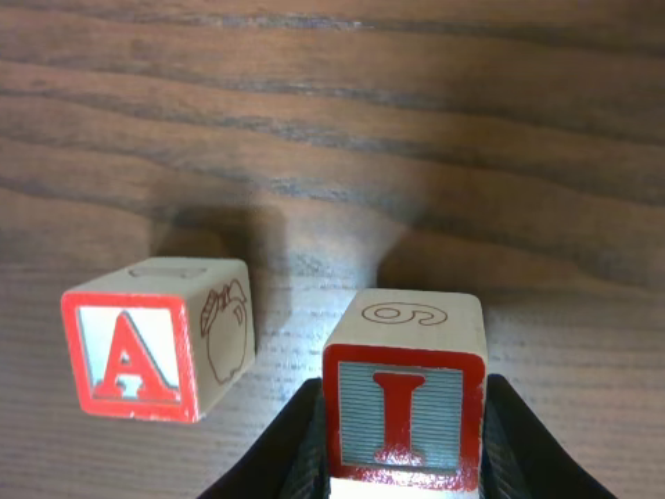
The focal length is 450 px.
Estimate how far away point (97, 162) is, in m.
0.121
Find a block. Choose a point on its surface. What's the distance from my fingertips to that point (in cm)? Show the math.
Where the fingertips would meet: at (395, 412), depth ≈ 9.5 cm
Block: at (158, 318), depth ≈ 9.5 cm
Forward = object depth - fingertip depth = 9.5 - 9.5 = 0.0 cm
Right of the fingertips ≈ -5.0 cm
Down from the fingertips ≈ -2.0 cm
Distance = √(forward² + right² + down²) = √(0.0² + (-5.0)² + (-2.0)²) = 5.4 cm
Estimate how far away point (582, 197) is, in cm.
10.7
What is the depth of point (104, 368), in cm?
9.9
